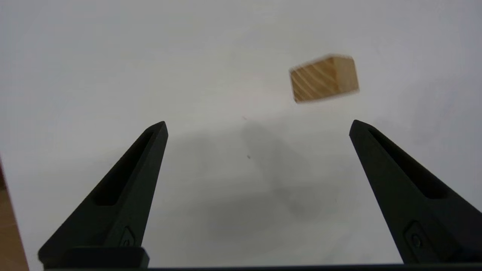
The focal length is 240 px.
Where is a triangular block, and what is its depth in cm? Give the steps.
Location: (324, 78)
Edge pixels: (291, 85), (356, 70)
Apparent size = sqrt((356 - 291)^2 + (85 - 70)^2) = 67 px
True size: about 4.9 cm
Depth = focal length * true size / apparent size = 240 * 4.9 / 67 = 17.6 cm
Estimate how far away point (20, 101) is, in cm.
18.6
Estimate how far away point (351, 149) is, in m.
0.18
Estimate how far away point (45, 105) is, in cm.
18.6
